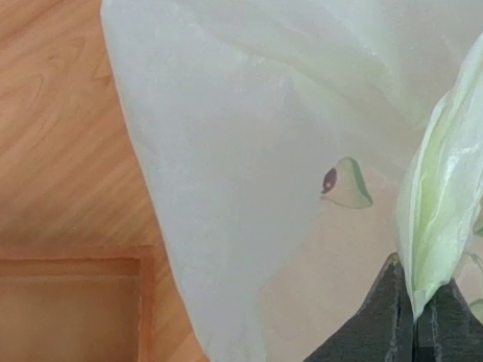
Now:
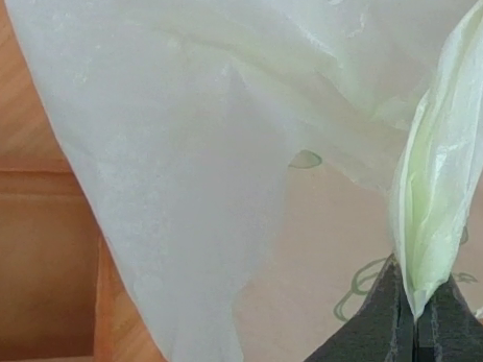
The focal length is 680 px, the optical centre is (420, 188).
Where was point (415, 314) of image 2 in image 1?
on the gripper
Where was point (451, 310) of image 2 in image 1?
on the gripper
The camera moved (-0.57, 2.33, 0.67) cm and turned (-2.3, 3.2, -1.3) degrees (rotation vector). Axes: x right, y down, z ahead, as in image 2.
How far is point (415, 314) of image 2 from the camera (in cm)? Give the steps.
In image 1: it moves with the camera, so can't triangulate
Depth: about 11.0 cm
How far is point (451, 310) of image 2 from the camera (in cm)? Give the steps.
In image 1: it moves with the camera, so can't triangulate
Depth: about 11.1 cm
